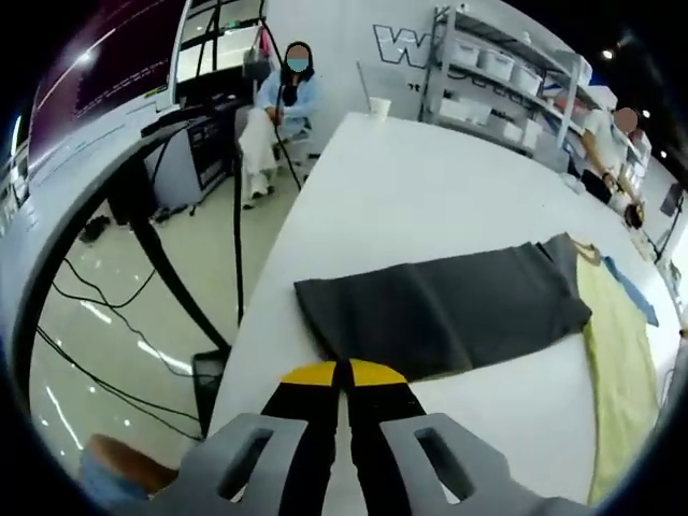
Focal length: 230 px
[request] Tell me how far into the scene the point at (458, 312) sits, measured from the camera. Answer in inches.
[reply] 6.1 inches
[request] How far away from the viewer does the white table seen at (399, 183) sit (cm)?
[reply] 29.8 centimeters
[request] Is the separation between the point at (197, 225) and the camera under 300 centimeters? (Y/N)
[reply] Y
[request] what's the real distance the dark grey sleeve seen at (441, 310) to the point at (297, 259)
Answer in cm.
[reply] 11.8 centimeters
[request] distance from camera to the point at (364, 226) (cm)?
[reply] 22.0 centimeters
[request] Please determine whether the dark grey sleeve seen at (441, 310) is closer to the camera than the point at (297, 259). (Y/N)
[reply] Y
